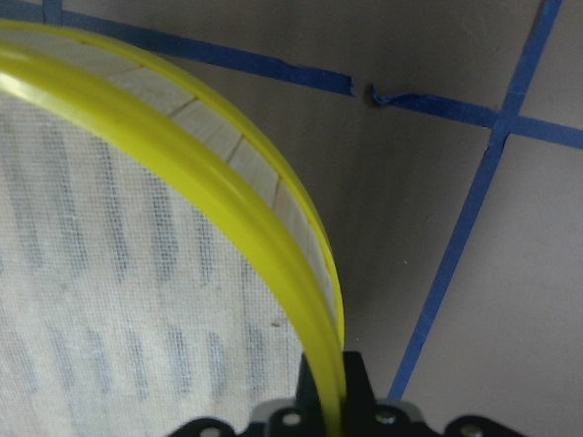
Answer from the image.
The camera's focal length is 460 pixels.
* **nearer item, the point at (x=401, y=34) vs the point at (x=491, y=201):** the point at (x=401, y=34)
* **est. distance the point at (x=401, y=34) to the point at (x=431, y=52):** 0.7 inches
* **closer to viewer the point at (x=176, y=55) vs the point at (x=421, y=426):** the point at (x=421, y=426)
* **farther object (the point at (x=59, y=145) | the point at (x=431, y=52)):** the point at (x=431, y=52)
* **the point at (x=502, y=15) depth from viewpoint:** 8.6 inches
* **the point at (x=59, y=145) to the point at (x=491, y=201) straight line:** 8.6 inches
